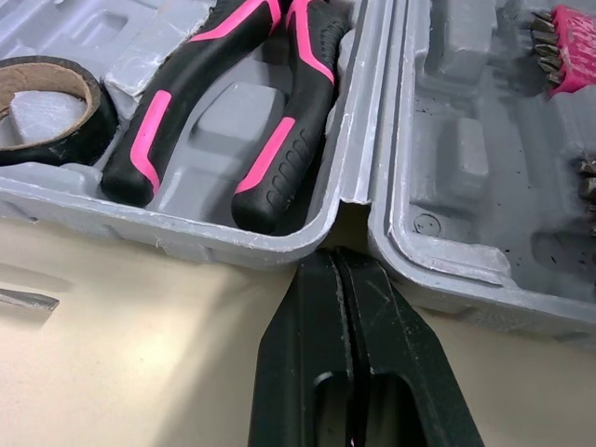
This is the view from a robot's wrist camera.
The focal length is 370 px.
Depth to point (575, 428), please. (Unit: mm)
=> Its depth is about 79 mm.
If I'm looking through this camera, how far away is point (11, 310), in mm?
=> 86 mm.
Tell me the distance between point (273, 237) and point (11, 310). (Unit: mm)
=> Around 65 mm.
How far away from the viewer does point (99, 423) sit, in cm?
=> Somewhere near 7.6 cm.
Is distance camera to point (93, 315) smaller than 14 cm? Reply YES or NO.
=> YES
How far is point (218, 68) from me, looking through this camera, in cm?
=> Roughly 11.5 cm from the viewpoint.
